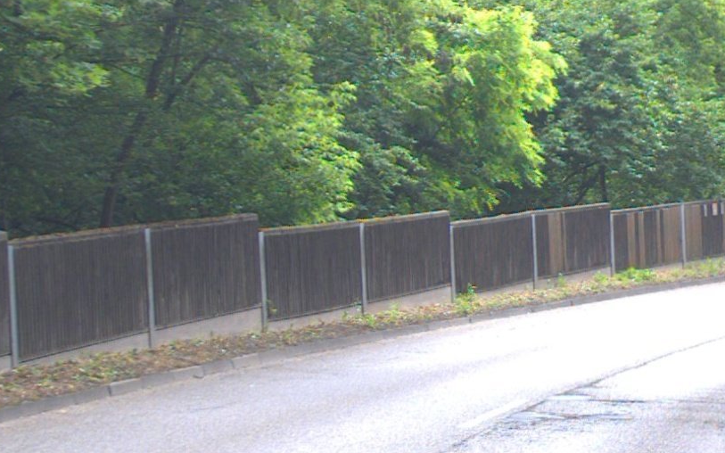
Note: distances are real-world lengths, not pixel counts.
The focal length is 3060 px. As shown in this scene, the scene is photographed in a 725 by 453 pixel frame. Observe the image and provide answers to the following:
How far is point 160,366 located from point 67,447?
6.06 metres

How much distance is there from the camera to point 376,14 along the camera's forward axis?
141ft

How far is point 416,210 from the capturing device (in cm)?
4531

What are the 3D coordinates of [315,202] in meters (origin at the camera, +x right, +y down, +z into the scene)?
(-0.59, -0.29, 38.28)

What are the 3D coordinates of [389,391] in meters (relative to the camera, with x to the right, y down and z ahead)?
(0.23, 1.45, 26.95)

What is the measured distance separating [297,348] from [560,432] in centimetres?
840

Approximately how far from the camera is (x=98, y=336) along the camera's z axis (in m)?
26.3

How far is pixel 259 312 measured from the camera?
3159 cm

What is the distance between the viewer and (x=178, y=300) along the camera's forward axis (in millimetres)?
28812

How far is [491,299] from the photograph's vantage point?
40677mm

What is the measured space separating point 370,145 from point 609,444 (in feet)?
68.7

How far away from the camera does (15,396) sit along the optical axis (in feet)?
75.8

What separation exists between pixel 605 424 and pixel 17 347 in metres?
4.69

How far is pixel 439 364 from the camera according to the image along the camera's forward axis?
103 feet

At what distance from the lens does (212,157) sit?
3819cm

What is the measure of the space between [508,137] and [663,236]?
4.37 m

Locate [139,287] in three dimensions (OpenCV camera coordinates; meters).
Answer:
(-2.01, 0.55, 27.54)

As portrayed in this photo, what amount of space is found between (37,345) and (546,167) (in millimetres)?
21651
